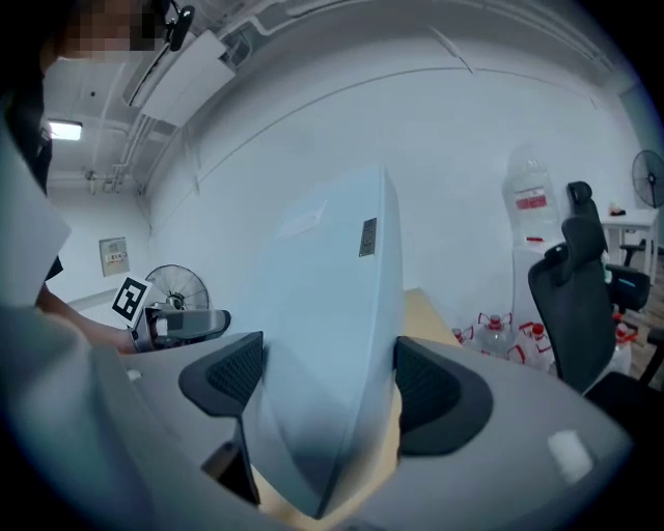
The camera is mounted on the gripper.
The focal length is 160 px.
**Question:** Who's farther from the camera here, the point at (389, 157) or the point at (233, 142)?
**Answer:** The point at (233, 142)

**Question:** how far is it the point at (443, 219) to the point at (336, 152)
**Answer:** About 737 millimetres

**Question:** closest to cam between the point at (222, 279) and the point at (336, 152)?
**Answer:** The point at (336, 152)

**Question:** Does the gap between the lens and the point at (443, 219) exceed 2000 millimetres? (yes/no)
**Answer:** No

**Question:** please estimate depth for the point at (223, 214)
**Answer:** About 1189 millimetres

